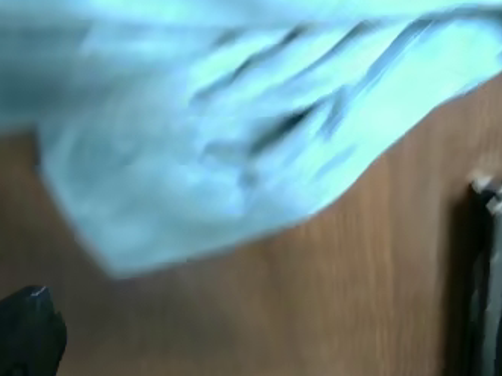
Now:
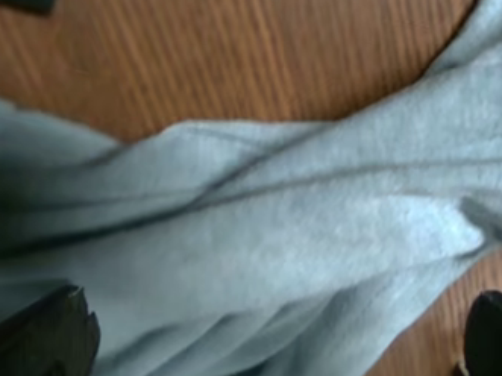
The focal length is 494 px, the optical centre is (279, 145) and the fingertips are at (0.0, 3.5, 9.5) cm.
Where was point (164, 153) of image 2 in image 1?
out of view
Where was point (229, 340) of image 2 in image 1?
[285, 68]
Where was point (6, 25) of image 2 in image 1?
out of view
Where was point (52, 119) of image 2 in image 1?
out of view
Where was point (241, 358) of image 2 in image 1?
[294, 96]
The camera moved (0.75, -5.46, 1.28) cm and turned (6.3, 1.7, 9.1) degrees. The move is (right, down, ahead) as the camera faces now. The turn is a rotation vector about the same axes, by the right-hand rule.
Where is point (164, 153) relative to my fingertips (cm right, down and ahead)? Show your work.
Same point in image 1: out of view, so can't triangulate
Depth by eye ≈ 11.2 cm
Right of the camera = (x - centre x) · depth / focal length = (164 - 279) · 11.2 / 494 = -2.6 cm
Down from the camera = (y - centre y) · depth / focal length = (153 - 145) · 11.2 / 494 = 0.2 cm
From the fingertips = (right, down, depth) - fingertips = (-2.6, 0.2, 11.2) - (0.0, 3.5, 9.5) = (-2.6, -3.3, 1.7) cm
Between the fingers? no
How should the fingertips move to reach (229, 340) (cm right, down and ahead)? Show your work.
Same point in image 1: (285, 68)
Lens distortion: small
Corrected for the turn = (285, 68) rotated by (-6.3, -1.7, -9.1) degrees = (263, 124)
Shift in y = 124 - 340 = -216 px
Pixels from centre = 124 - 145 = -21 px
Depth = (focal length · move down - pixels from centre · move ahead) / shift = (494 · (-5.46) - (-21) · 1.28) / (-216) = (-2697.24 - (-26.88)) / (-216) = -2670.36 / (-216) = 12.4 cm
Right of the camera = (x - centre x) · depth / focal length = (229 - 279) · 12.4 / 494 = -1.3 cm
Down from the camera = (y - centre y) · depth / focal length = (340 - 145) · 12.4 / 494 = 4.9 cm
From the fingertips = (right, down, depth) - fingertips = (-1.3, 4.9, 12.4) - (0.0, 3.5, 9.5) = (-1.3, 1.4, 2.9) cm
Between the fingers? no
